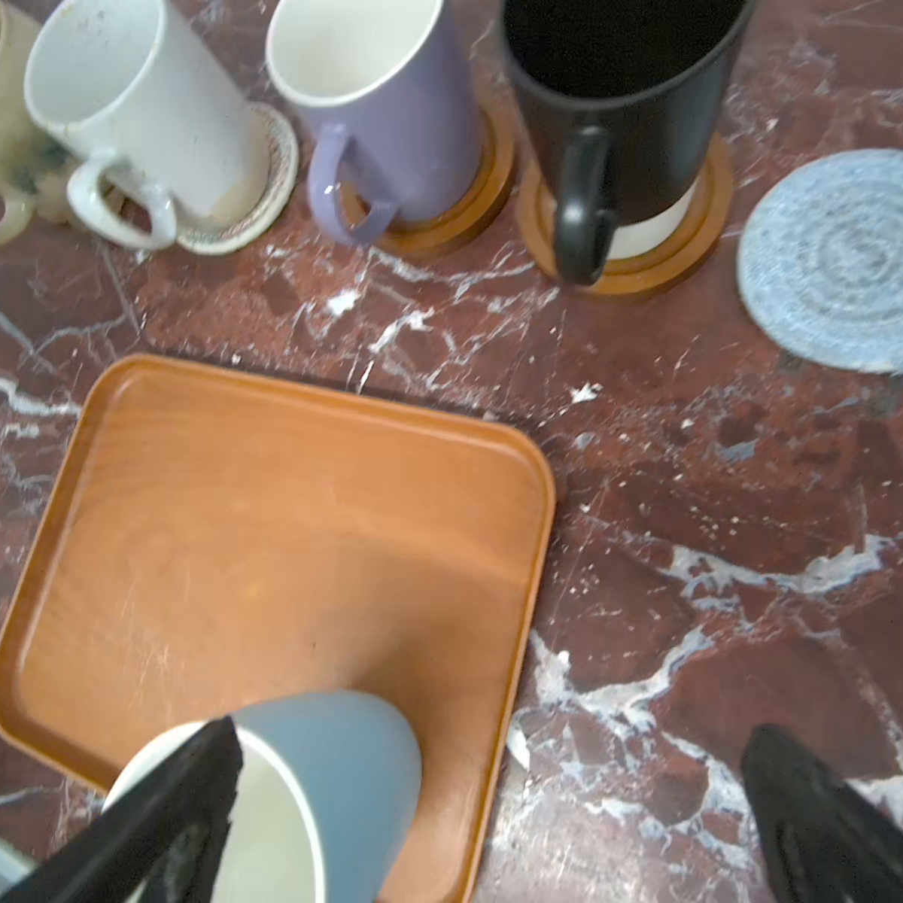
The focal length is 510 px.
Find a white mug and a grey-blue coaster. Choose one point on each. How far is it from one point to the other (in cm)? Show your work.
White mug: at (134, 95), depth ≈ 24.8 cm
Grey-blue coaster: at (876, 246), depth ≈ 23.4 cm
Gap in the image plane ≈ 35.9 cm
Depth gap = 24.8 - 23.4 = 1.4 cm
Total distance = √(gap in the image plane² + depth gap²) = √(35.9² + 1.4²) = 35.9 cm
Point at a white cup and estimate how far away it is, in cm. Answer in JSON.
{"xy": [329, 782], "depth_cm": 15.8}
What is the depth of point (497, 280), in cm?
28.8
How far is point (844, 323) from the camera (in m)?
0.231
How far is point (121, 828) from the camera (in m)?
0.068
